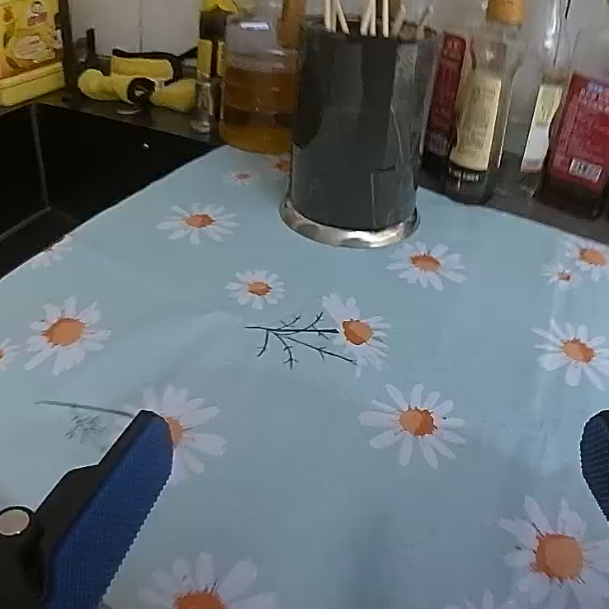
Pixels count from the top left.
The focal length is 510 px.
Does the dark cylindrical utensil holder at (364, 92) have a width above 5 centimetres?
[1] No [2] Yes

[2]

On screen, must the dark cylindrical utensil holder at (364, 92) move down or up to reach the daisy-print cloth at (377, 542)?
[1] down [2] up

[1]

Would getting the dark cylindrical utensil holder at (364, 92) to the daisy-print cloth at (377, 542) involve moving it closer to the camera or farther from the camera?
[1] closer [2] farther

[1]

